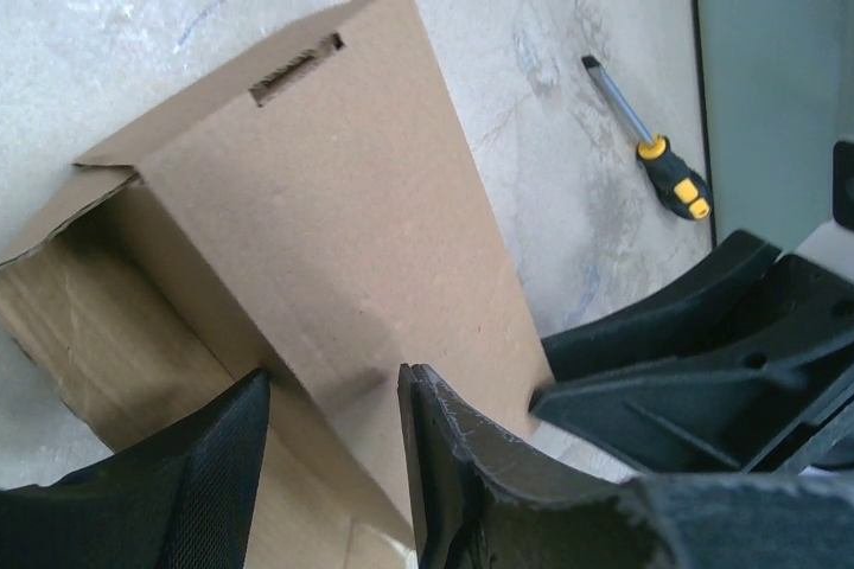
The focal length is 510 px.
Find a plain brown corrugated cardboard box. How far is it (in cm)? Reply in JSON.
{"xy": [266, 234], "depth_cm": 11.9}
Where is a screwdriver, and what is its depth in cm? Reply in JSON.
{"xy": [681, 186], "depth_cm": 37.0}
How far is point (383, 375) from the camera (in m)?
0.154
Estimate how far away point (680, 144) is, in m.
0.409
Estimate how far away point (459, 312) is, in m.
0.173
